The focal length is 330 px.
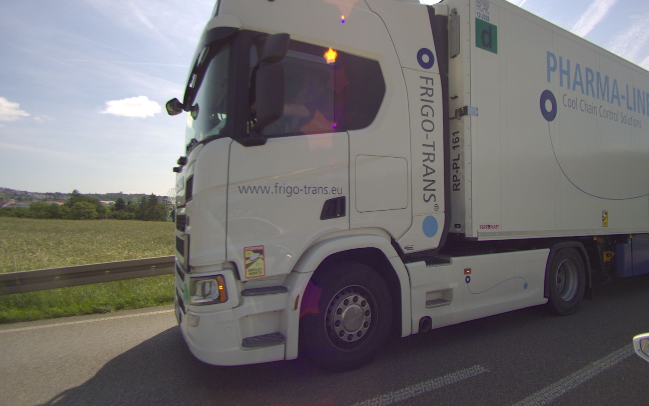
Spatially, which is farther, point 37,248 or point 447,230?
point 37,248

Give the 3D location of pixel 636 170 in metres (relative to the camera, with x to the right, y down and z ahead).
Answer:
(5.58, -0.60, 5.99)

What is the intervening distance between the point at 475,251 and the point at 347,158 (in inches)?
84.4

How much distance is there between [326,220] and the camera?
3.12m

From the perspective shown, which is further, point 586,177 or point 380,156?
point 586,177

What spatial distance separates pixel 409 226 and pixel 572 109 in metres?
3.52

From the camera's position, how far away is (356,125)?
329cm

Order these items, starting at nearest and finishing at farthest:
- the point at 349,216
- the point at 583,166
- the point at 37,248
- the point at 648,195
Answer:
the point at 349,216, the point at 583,166, the point at 648,195, the point at 37,248

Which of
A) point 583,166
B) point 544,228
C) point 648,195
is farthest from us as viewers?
point 648,195

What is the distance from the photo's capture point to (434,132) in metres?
3.78

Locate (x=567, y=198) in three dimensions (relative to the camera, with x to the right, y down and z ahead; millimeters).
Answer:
(3516, -101, 4878)

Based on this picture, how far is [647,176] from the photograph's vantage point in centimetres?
626

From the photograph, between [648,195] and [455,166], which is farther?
[648,195]

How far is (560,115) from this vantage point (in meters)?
4.81

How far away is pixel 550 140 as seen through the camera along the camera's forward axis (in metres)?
4.72

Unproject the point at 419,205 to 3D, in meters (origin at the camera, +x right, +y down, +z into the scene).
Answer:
(0.99, 0.00, 3.58)

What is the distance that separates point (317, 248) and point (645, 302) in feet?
18.7

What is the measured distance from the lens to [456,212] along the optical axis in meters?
3.84

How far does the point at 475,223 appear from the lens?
13.2 ft

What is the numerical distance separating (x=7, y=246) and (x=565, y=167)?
15435 mm

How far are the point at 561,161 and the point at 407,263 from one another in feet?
10.3

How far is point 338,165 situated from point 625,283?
287 inches

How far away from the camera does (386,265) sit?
3399 millimetres
